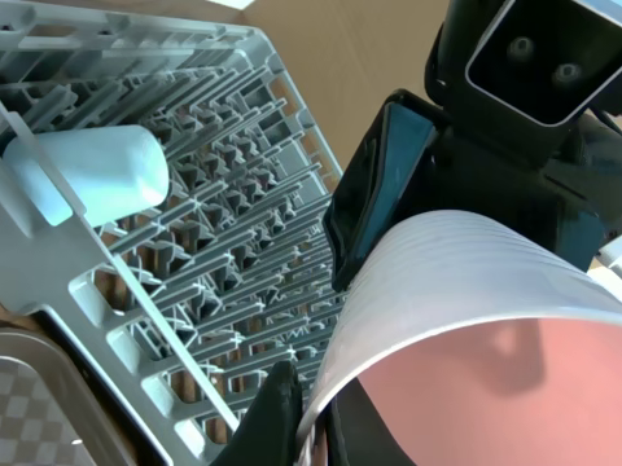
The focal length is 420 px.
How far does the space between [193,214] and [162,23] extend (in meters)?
0.189

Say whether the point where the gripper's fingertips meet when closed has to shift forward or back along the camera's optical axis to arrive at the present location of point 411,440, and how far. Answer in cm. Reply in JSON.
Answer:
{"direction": "forward", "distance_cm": 2.6}

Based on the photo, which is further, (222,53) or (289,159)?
(289,159)

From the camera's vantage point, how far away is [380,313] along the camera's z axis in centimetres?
8.1

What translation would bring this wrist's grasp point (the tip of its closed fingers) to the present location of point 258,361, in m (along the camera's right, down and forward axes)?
(-0.049, 0.089, 0.304)

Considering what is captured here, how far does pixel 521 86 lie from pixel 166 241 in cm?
33.1

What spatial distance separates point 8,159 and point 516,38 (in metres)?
0.270

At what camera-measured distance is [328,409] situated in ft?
0.241

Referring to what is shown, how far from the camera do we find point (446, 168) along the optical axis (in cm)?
16.9

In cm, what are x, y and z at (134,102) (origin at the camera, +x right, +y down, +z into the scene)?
(-17.5, -12.9, 41.5)

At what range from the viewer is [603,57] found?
134 mm

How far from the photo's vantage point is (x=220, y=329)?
402 millimetres

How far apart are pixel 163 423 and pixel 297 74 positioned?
76.5 centimetres

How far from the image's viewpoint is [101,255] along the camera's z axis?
0.245 metres

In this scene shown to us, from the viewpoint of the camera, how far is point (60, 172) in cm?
24.1

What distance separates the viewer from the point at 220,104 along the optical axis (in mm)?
614

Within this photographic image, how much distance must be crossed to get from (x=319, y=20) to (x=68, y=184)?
0.734m

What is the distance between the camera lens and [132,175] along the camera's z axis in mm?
276

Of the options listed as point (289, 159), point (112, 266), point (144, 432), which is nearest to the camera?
point (112, 266)

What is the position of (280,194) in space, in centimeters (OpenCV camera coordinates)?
(-4.1, -5.1, 56.5)

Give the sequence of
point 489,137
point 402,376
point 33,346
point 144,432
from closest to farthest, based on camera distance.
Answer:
1. point 402,376
2. point 489,137
3. point 33,346
4. point 144,432

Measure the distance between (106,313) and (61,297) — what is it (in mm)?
29

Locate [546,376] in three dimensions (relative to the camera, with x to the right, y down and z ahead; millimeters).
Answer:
(65, 39, 115)

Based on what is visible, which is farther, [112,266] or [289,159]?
[289,159]

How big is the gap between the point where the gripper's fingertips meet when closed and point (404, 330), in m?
0.036

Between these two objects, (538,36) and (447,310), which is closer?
(447,310)

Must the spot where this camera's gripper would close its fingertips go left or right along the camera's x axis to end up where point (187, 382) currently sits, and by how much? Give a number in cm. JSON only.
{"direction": "left", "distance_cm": 8.6}
